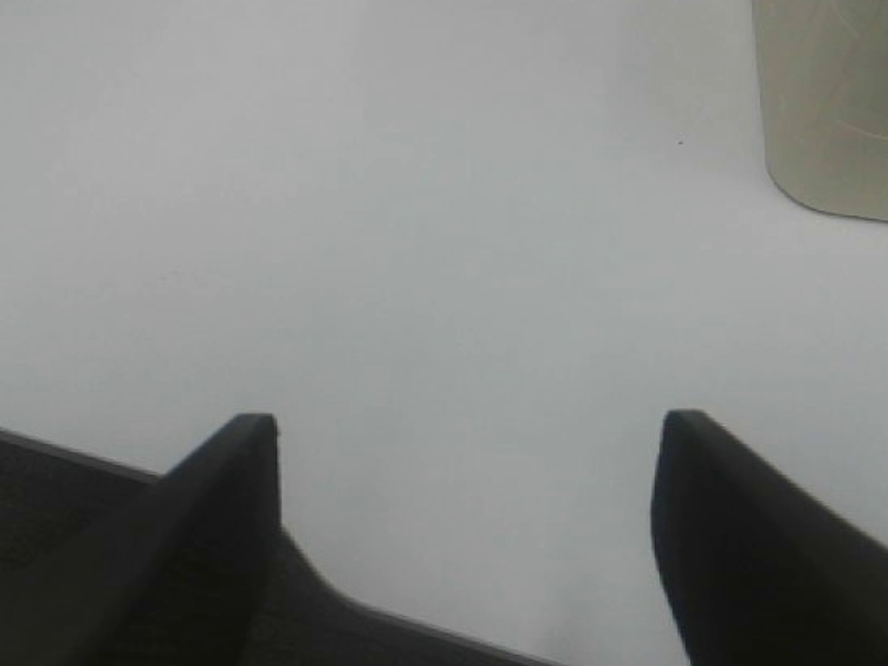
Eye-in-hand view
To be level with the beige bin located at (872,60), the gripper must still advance 250 millimetres.
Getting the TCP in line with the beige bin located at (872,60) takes 177 millimetres right and 27 millimetres up.
